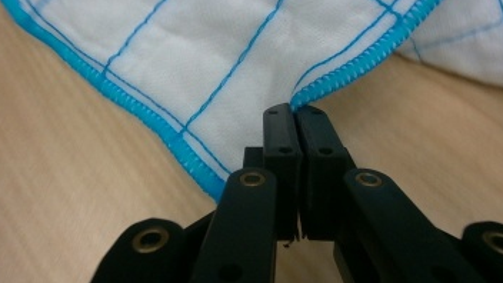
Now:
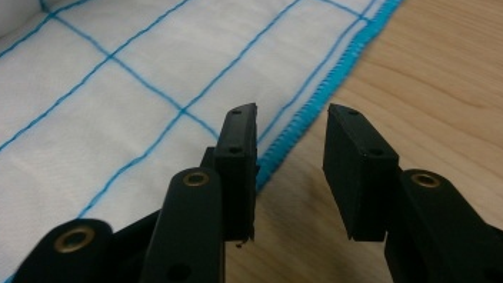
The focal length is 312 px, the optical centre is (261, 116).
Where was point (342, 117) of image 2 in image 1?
on the gripper
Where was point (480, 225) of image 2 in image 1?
on the gripper
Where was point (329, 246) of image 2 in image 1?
out of view
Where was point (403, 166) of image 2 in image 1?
on the gripper
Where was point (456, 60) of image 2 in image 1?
out of view
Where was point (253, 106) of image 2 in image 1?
on the gripper
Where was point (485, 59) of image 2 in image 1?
out of view
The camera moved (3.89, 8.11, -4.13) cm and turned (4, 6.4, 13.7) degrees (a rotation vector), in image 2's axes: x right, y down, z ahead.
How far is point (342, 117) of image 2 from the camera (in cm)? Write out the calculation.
Match in image 1: it moves with the camera, so can't triangulate
Estimated depth: about 8.6 cm
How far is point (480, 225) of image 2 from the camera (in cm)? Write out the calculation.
Match in image 1: it moves with the camera, so can't triangulate
Estimated depth: about 5.4 cm
